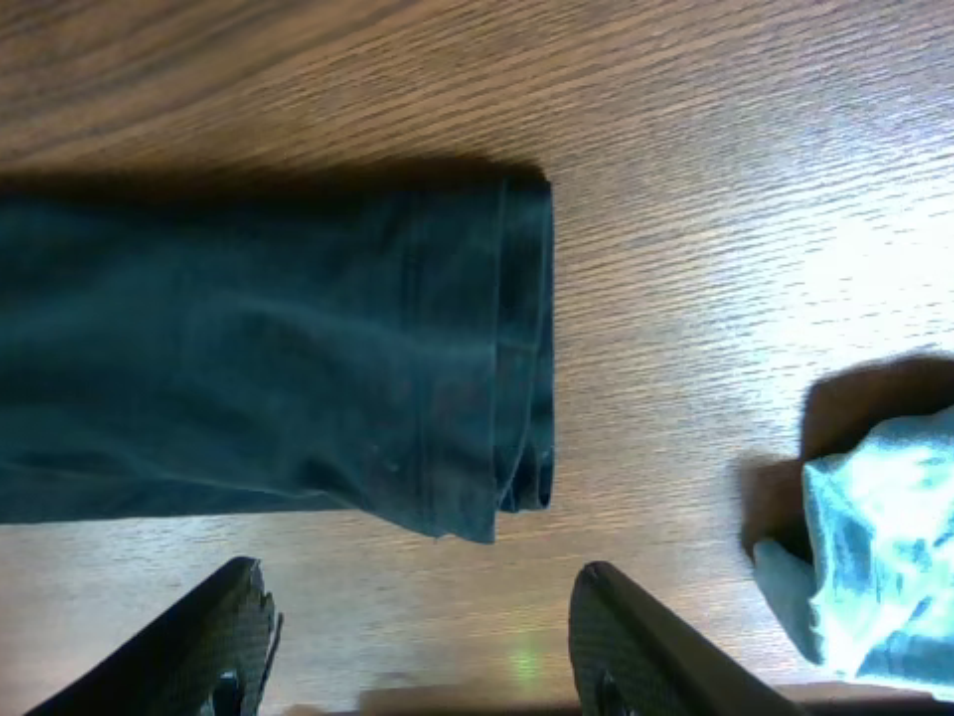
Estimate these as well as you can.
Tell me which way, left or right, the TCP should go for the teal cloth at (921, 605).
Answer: right
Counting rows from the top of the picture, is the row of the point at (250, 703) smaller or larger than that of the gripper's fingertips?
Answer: Larger
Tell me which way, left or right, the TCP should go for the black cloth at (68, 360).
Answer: left
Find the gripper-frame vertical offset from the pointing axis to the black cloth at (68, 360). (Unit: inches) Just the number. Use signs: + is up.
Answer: -0.9
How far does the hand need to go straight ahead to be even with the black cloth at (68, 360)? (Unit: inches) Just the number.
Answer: 5.0
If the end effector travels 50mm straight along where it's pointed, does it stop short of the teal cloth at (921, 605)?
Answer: Yes
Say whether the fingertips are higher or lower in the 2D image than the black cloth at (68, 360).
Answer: Lower
